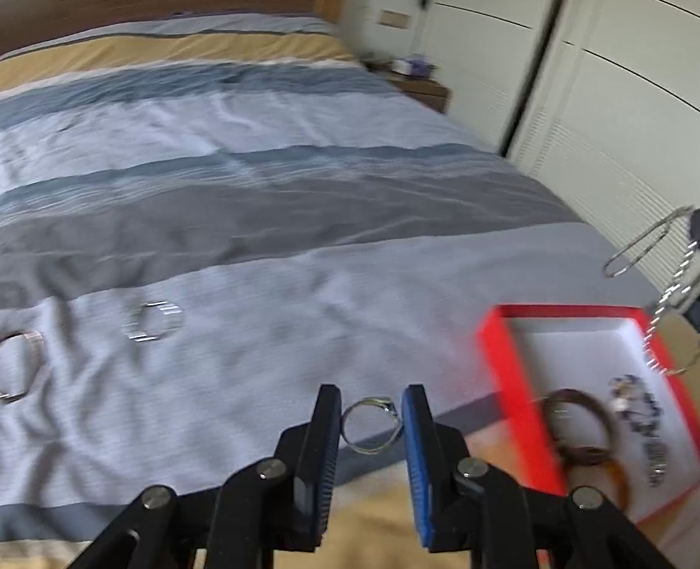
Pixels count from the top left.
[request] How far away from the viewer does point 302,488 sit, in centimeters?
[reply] 6.9 centimeters
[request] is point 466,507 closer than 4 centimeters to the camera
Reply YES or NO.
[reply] NO
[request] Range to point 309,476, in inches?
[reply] 2.8 inches
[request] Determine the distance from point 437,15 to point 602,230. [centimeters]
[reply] 136.1 centimeters
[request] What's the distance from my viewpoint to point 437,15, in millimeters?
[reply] 1570 millimeters
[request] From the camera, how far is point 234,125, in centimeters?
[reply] 58.5 centimeters
